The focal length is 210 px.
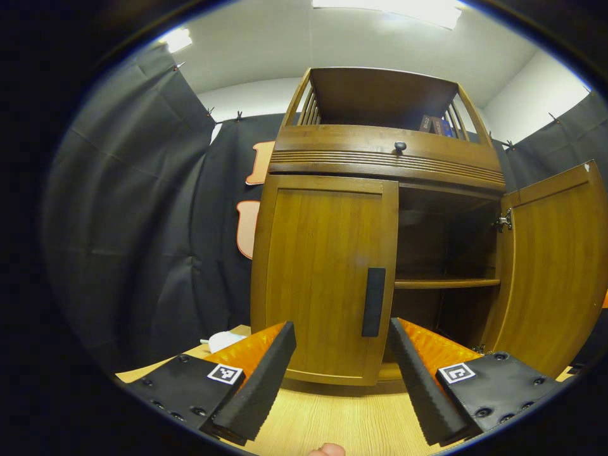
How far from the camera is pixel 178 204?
91.0cm

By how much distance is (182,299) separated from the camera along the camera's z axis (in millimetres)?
827

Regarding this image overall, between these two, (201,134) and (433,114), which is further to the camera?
(201,134)

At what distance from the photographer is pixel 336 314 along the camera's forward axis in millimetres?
352

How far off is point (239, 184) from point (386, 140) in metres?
0.84

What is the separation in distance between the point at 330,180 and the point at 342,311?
0.29 meters

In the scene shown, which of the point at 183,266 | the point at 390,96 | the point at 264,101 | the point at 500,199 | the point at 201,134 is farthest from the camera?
the point at 264,101

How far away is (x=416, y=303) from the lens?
2.077ft

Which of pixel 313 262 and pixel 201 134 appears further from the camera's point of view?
pixel 201 134

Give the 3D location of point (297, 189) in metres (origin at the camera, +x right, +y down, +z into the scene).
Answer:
(-0.015, -0.089, 0.410)

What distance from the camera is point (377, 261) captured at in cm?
35.3

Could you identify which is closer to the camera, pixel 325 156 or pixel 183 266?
pixel 325 156

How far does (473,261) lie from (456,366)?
1.753 feet

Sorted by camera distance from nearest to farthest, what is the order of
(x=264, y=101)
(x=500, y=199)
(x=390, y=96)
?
1. (x=500, y=199)
2. (x=390, y=96)
3. (x=264, y=101)

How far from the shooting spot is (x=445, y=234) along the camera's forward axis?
0.62 metres

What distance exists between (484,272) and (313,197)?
470 millimetres

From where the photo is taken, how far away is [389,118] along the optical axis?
0.74m

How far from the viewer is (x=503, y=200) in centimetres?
28.6

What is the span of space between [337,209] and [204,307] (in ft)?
3.16

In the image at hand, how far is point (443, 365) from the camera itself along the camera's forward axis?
6.0cm

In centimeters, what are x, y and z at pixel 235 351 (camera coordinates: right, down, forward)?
(-4.5, 8.1, 9.5)

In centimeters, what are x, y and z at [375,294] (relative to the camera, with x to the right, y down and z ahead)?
(11.6, 12.7, 30.7)

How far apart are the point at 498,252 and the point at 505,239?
0.04m
